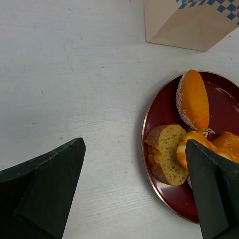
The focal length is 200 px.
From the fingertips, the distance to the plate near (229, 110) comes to 36.4 cm.
